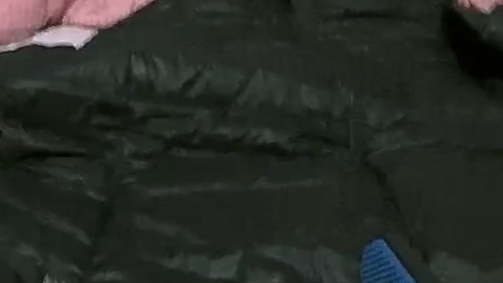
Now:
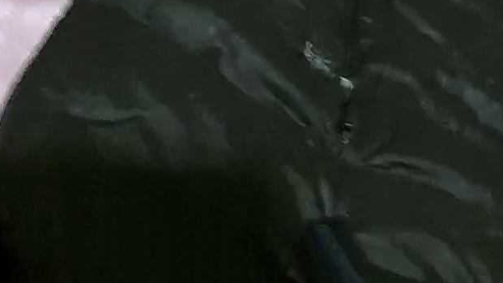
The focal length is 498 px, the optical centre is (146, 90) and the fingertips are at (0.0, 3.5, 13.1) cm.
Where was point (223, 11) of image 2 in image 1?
out of view
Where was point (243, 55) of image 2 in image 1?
out of view
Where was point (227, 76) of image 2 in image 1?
out of view
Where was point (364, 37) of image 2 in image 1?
[96, 257]
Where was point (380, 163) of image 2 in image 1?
out of view
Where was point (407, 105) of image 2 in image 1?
out of view
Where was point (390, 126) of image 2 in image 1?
out of view
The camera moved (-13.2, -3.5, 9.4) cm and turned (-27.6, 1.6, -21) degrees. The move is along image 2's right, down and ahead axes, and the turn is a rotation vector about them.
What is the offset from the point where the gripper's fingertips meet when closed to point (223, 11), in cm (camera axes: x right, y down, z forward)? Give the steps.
In image 1: out of view, so can't triangulate
Depth by eye ≈ 15.9 cm
Right of the camera = (x - centre x) * depth / focal length = (223 - 146) * 15.9 / 498 = 2.5 cm
Down from the camera = (y - centre y) * depth / focal length = (11 - 90) * 15.9 / 498 = -2.5 cm
From the fingertips = (right, down, depth) - fingertips = (2.5, -2.5, 15.9) - (0.0, 3.5, 13.1) = (2.5, -6.0, 2.8) cm
Between the fingers? no
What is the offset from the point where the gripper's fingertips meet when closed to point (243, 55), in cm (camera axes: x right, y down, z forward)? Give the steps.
In image 1: out of view, so can't triangulate
Depth by eye ≈ 15.1 cm
Right of the camera = (x - centre x) * depth / focal length = (243 - 146) * 15.1 / 498 = 2.9 cm
Down from the camera = (y - centre y) * depth / focal length = (55 - 90) * 15.1 / 498 = -1.1 cm
From the fingertips = (right, down, depth) - fingertips = (2.9, -1.1, 15.1) - (0.0, 3.5, 13.1) = (2.9, -4.6, 2.0) cm
Between the fingers? no
